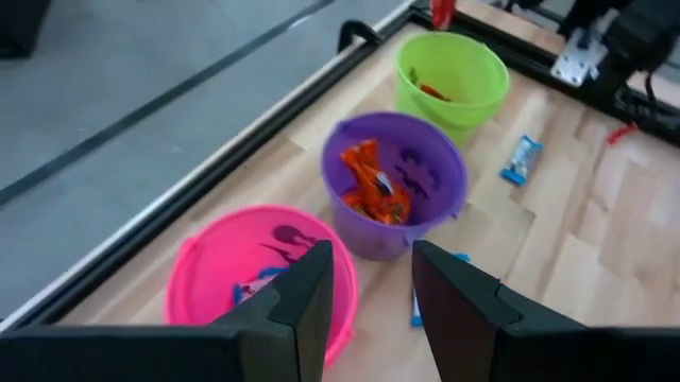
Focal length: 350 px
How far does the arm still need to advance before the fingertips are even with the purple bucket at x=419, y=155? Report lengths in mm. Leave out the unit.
302

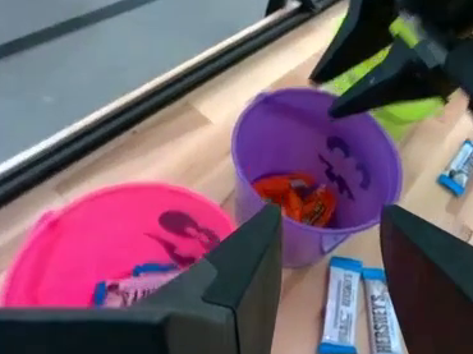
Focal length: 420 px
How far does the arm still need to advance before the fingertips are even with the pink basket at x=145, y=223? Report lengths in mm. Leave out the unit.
181

